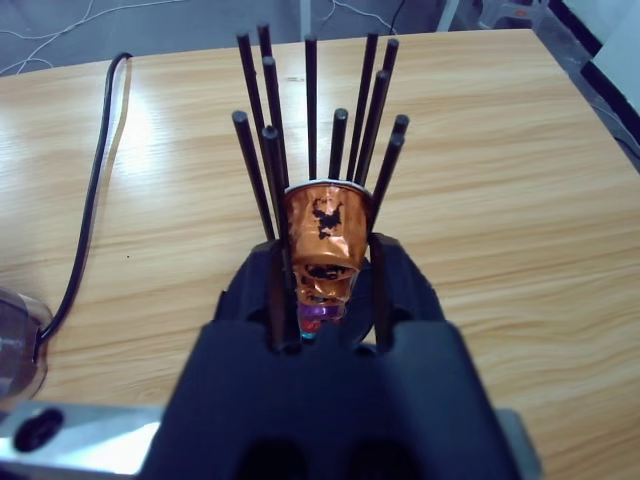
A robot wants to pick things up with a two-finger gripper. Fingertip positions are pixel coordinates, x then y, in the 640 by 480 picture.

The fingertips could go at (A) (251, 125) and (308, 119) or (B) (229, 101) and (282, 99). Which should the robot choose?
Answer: B

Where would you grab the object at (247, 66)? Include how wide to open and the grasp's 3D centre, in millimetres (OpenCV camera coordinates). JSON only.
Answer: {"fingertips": [[228, 115], [285, 109]], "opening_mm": 28, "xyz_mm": [-35, -69, 145]}

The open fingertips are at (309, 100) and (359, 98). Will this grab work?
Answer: No

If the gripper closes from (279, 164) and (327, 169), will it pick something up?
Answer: No

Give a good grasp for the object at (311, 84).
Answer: [[289, 110], [332, 113]]

